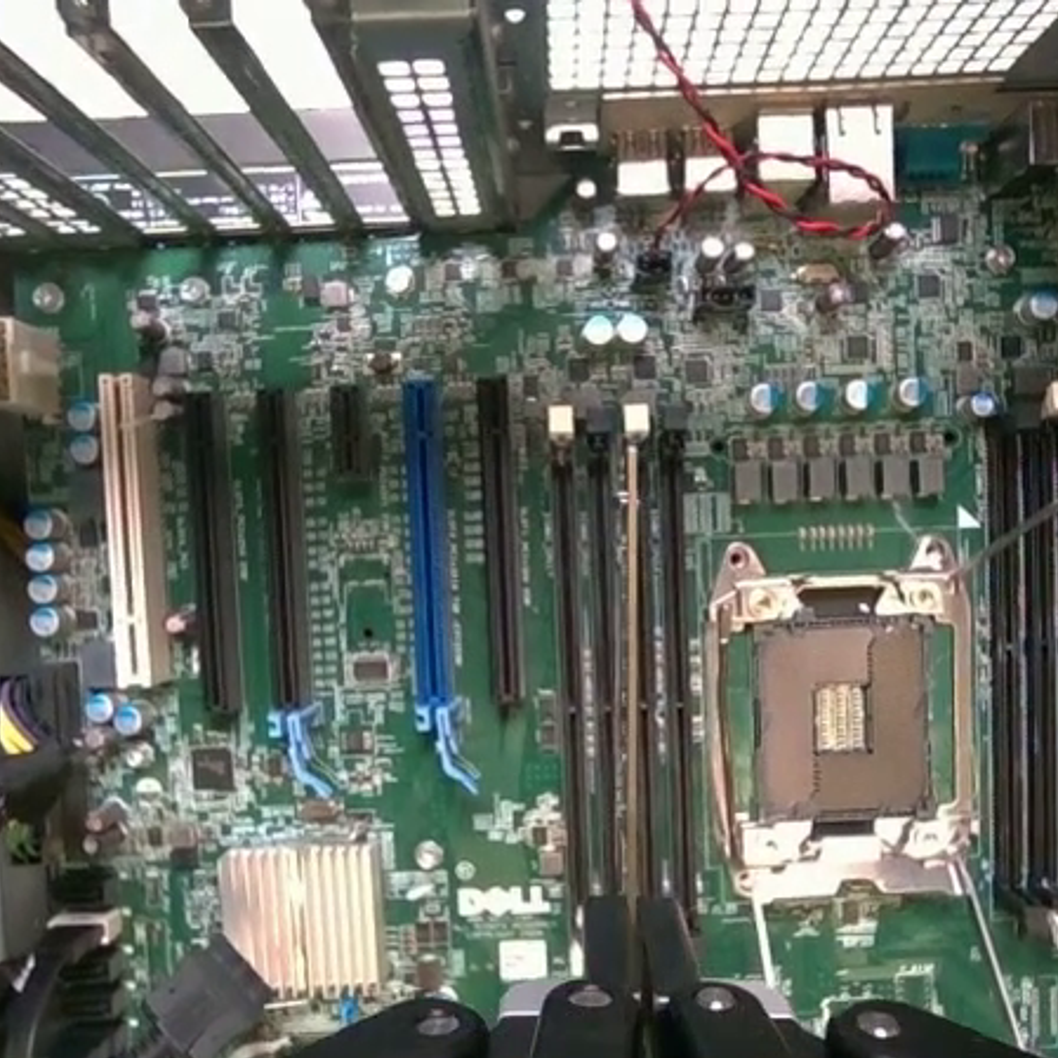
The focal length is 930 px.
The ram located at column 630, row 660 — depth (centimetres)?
~25.9 cm.
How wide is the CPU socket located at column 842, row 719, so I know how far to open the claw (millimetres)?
~77 mm.
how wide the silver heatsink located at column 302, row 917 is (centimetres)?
~4.5 cm.
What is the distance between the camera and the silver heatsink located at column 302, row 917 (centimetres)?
~26.6 cm.
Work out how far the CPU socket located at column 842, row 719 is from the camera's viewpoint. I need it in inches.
~10.6 in.
